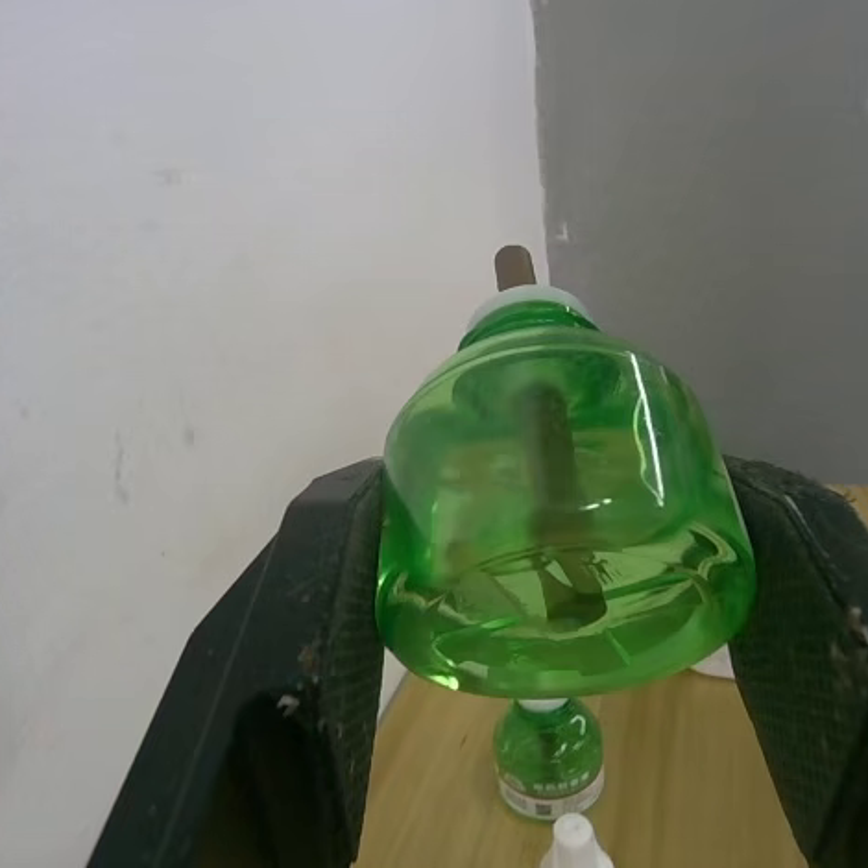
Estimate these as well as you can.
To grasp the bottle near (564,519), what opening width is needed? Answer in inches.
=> 1.5 in
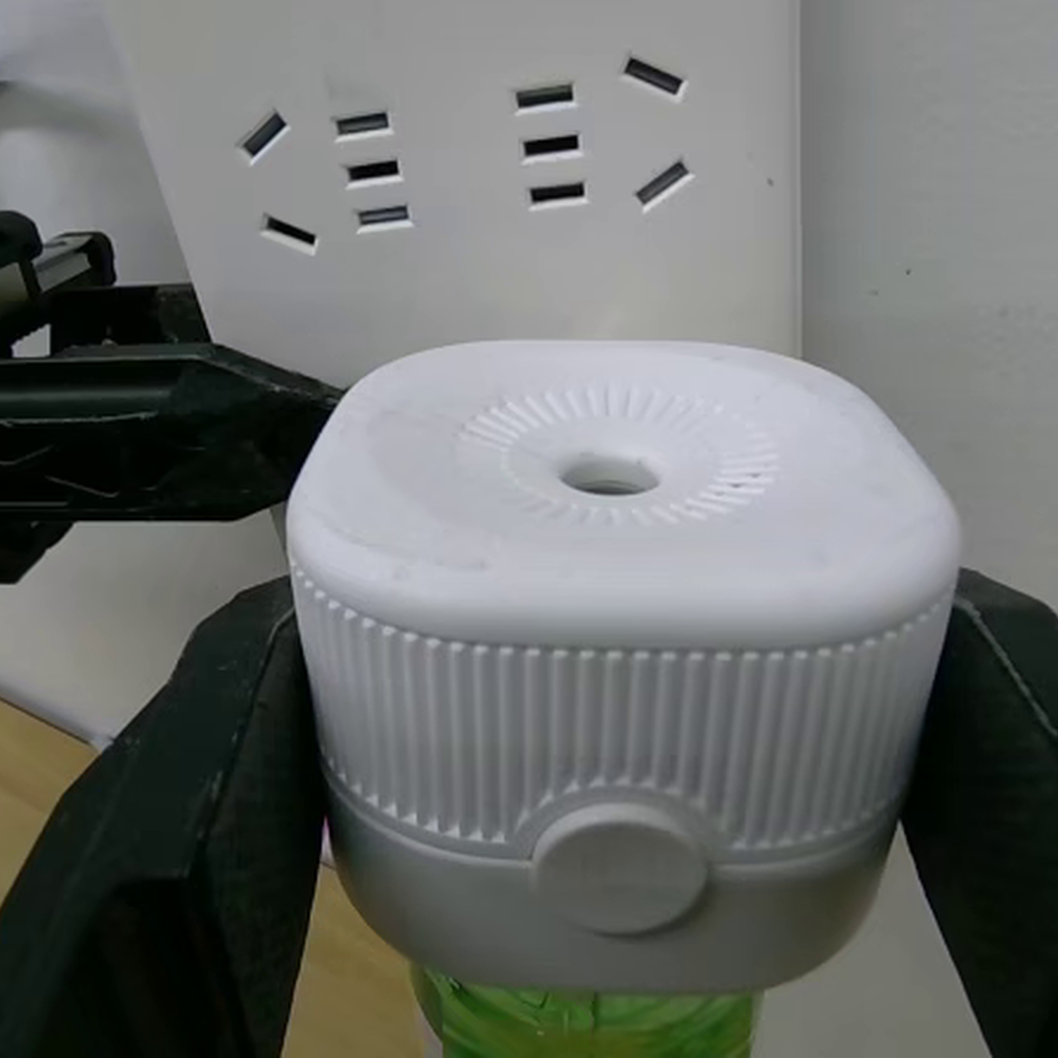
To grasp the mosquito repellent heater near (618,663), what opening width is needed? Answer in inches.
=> 2.0 in
